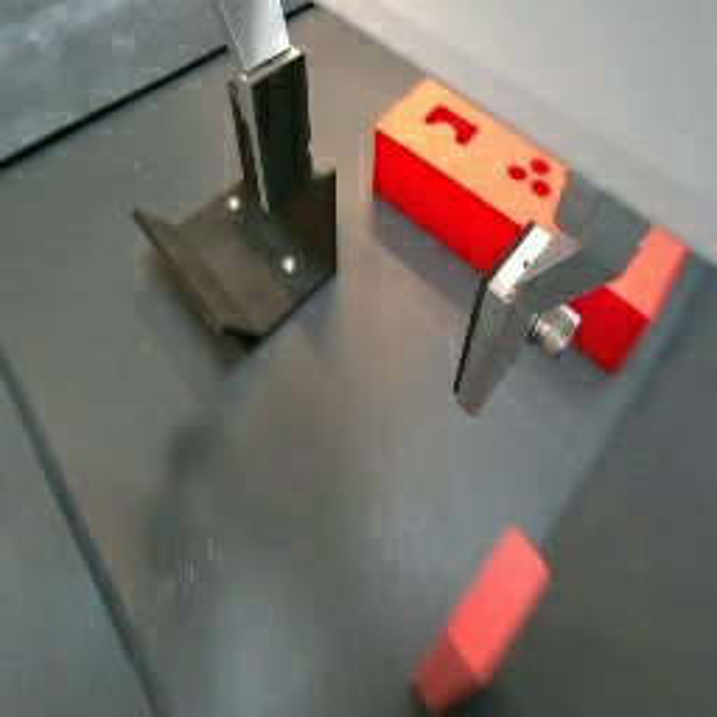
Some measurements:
the spot at pixel [452, 169] range from camera	33 cm
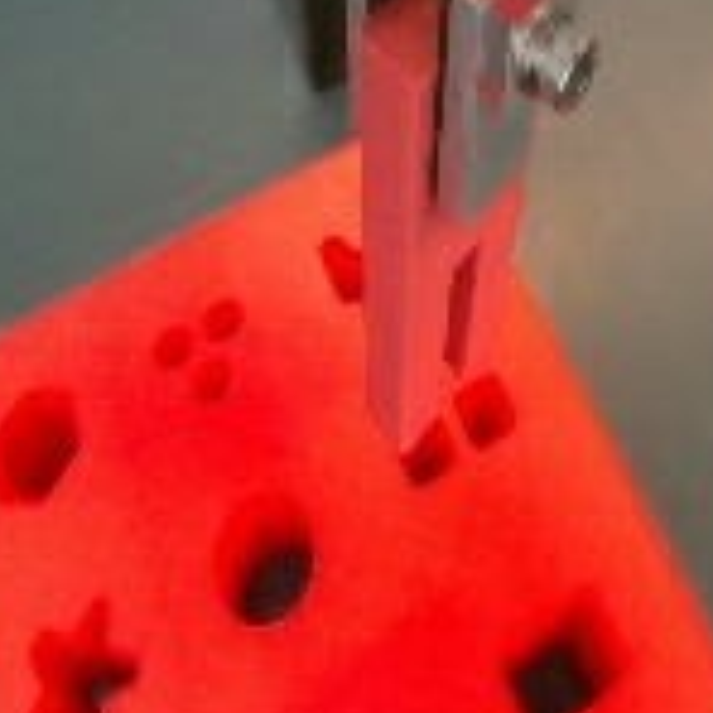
the spot at pixel [50, 224] range from camera	39 cm
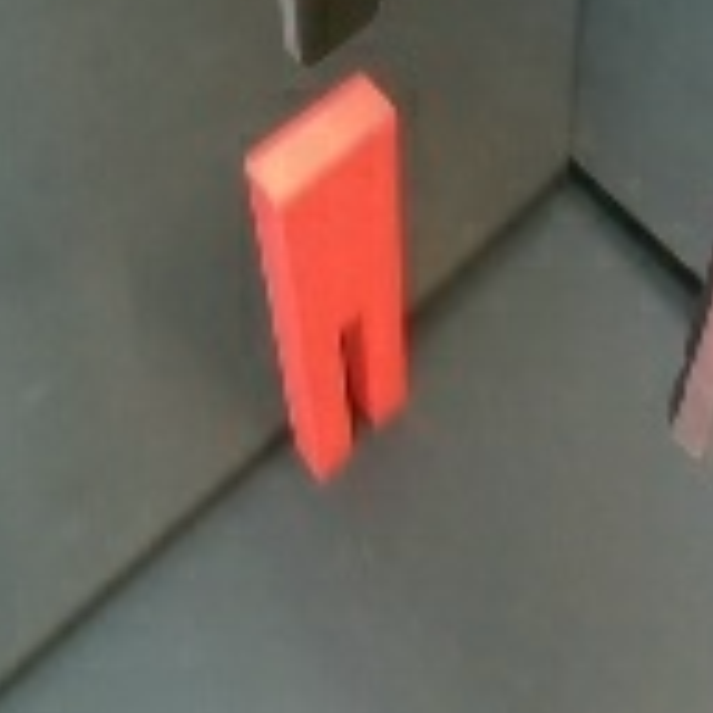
the spot at pixel [637, 520] range from camera	28 cm
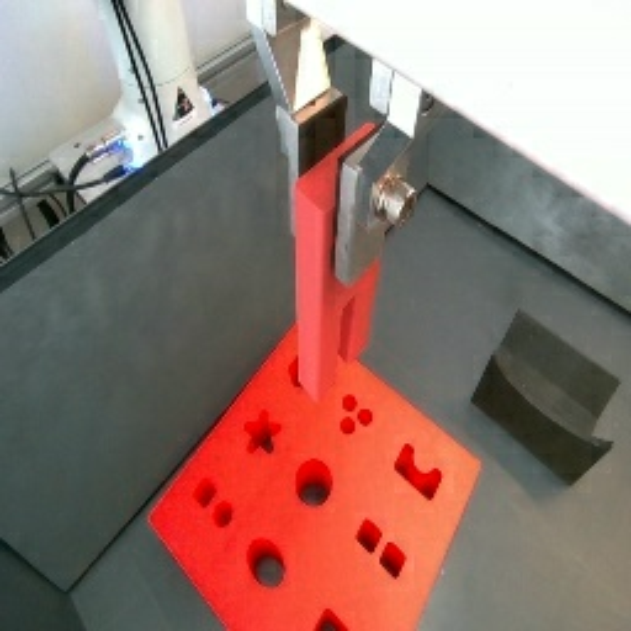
the spot at pixel [614, 297] range from camera	52 cm
